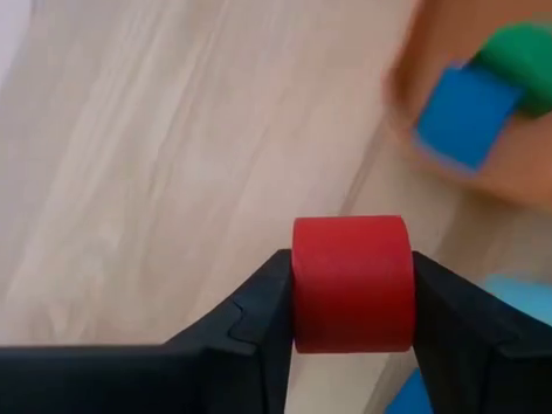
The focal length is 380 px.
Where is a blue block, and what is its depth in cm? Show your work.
Pixel: (473, 102)
Edges: (443, 157), (488, 73)
Size in pixels = √((488 − 443)² + (157 − 73)²) = 95 px
Actual size ≈ 3.9 cm
Distance from the camera = focal length × actual size / size in pixels = 380 × 3.9 / 95 = 15.6 cm
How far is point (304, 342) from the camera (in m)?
0.093
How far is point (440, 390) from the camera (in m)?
0.077
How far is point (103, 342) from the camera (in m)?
0.186
